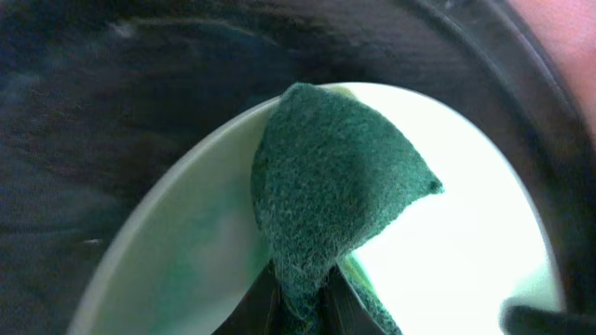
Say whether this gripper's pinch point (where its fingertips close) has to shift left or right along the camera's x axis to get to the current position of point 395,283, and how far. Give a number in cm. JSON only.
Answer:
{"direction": "right", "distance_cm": 4.0}

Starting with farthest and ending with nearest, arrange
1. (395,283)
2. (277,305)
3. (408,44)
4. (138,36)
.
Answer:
(408,44)
(395,283)
(138,36)
(277,305)

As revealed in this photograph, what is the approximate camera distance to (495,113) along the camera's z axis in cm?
16.8

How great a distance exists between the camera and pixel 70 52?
8.4 centimetres

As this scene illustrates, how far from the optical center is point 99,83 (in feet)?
0.28

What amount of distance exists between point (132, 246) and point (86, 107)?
1.62 inches

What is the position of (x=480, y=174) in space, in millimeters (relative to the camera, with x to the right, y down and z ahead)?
(86, 3, 144)

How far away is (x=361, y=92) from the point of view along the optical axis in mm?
128

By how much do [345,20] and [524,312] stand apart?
15.6cm

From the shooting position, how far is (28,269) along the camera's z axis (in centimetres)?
7.5

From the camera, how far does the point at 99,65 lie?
87 millimetres

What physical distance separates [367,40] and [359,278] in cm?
10.1

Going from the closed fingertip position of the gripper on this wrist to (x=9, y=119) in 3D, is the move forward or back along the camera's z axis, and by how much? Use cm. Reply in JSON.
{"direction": "back", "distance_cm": 1.9}

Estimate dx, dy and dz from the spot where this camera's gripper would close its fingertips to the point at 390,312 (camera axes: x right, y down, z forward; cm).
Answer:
(3.7, 2.5, 2.6)

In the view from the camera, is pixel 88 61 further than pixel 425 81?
No

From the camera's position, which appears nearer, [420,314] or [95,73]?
[95,73]

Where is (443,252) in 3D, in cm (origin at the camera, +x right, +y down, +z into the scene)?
(6.4, 3.8, 13.5)

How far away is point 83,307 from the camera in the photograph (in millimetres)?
78

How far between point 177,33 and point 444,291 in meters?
0.15

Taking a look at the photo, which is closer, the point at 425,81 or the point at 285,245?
the point at 285,245

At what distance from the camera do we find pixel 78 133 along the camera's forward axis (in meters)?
0.08

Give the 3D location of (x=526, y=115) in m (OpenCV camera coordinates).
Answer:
(0.136, -0.031, 0.181)

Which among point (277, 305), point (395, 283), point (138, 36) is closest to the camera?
point (277, 305)

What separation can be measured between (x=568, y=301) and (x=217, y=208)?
210mm

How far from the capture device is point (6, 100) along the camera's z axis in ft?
0.25

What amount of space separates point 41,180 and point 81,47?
0.04 m

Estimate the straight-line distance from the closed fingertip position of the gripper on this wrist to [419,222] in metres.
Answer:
0.07
